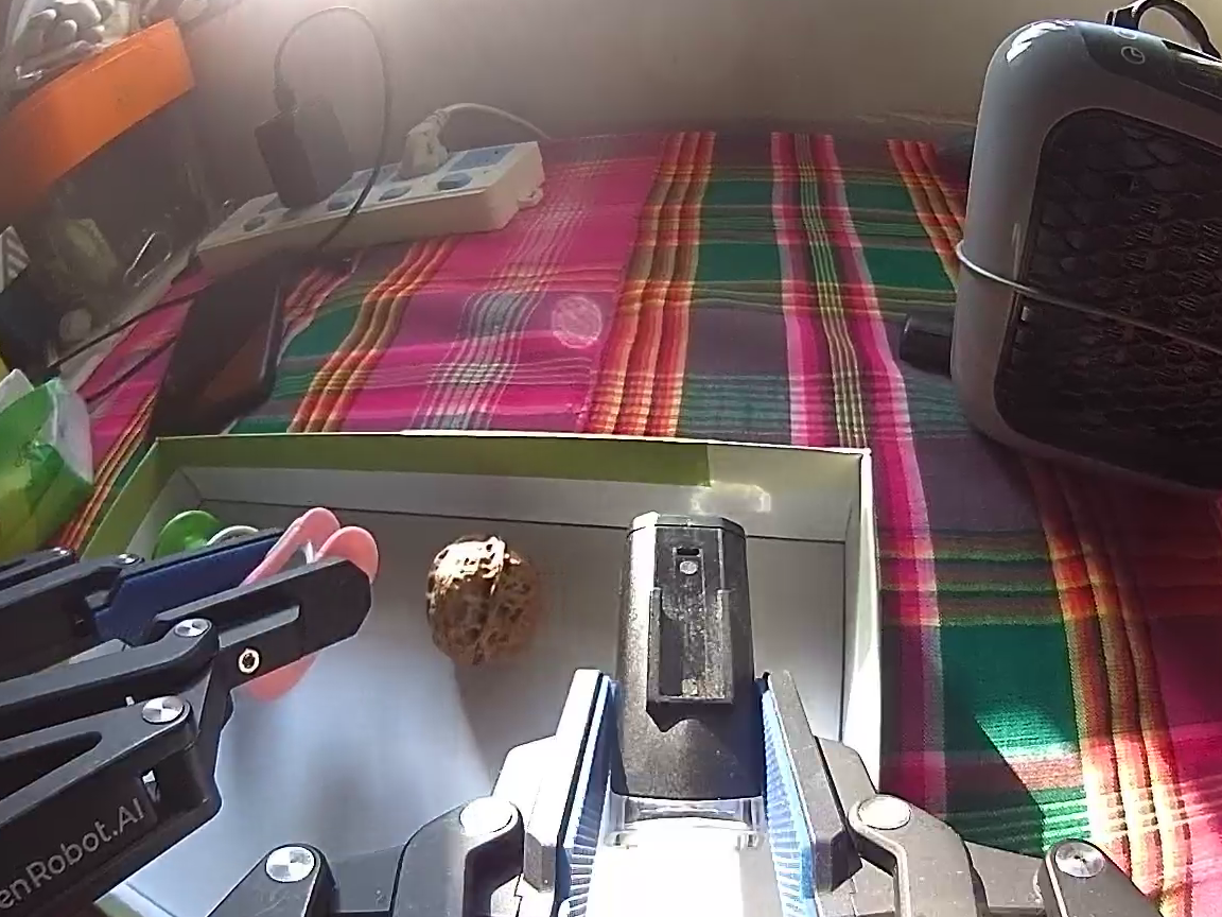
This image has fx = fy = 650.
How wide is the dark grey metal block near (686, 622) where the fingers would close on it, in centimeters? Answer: 2.5 cm.
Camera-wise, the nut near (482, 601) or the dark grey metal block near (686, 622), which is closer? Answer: The dark grey metal block.
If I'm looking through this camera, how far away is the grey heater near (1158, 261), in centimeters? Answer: 11.8 cm.
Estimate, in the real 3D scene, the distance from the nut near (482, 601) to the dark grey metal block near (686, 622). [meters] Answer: 0.054 m.
